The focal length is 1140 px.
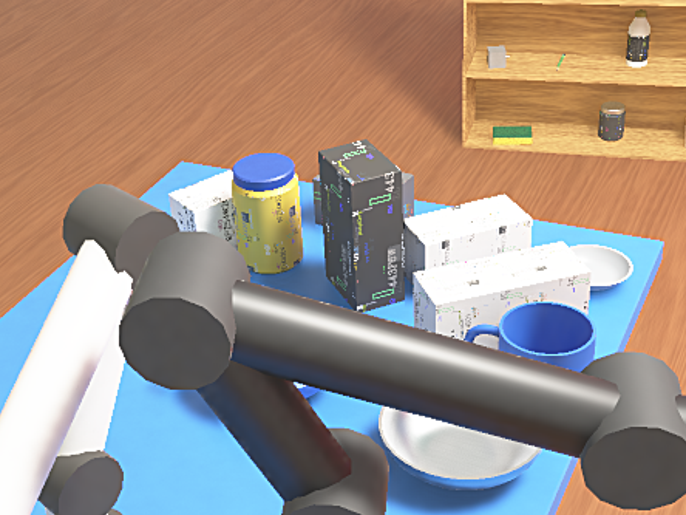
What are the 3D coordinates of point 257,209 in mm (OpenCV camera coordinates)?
(-100, -56, 1342)

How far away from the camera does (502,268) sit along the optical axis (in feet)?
3.987

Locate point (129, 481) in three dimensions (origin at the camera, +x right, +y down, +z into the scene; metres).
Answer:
(-0.206, 0.217, 1.093)

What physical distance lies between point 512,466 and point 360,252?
0.308m

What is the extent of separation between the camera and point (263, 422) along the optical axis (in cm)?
79.1

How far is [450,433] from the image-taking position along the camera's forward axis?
113.2 cm

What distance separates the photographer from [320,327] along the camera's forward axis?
2.527 ft

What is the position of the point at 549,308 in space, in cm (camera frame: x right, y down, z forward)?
(20.6, 5.1, 118.3)

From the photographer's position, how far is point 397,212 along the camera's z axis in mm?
1271

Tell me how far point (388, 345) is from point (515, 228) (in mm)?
579

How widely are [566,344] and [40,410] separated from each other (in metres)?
0.591

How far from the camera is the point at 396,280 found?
1316mm

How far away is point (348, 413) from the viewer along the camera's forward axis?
3.835ft

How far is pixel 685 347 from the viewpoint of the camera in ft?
8.465

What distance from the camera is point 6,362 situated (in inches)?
49.81
